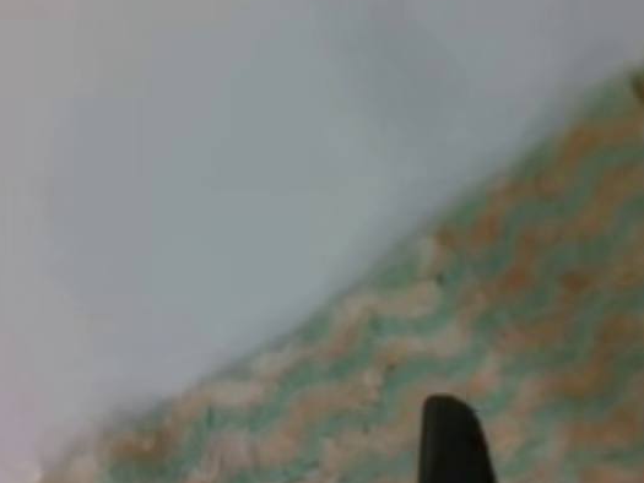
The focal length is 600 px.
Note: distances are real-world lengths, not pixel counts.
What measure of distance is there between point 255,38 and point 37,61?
86 millimetres

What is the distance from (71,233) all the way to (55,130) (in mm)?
41

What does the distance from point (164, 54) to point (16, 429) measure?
16.2 cm

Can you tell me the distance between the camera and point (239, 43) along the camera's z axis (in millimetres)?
245

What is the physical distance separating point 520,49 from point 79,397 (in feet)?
0.764

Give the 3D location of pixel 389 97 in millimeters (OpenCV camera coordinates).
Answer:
(28, -61, 254)

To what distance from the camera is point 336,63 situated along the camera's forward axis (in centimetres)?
25.0

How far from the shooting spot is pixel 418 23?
25.3 cm

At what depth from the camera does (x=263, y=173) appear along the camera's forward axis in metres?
0.249

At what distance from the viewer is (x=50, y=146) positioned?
23.7 centimetres

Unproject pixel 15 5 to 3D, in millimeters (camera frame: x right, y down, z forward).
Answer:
(-119, -92, 232)

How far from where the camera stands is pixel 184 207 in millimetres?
244

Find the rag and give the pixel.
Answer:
[555, 310]

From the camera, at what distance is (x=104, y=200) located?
24.0cm

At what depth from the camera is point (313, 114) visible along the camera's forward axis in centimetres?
25.1
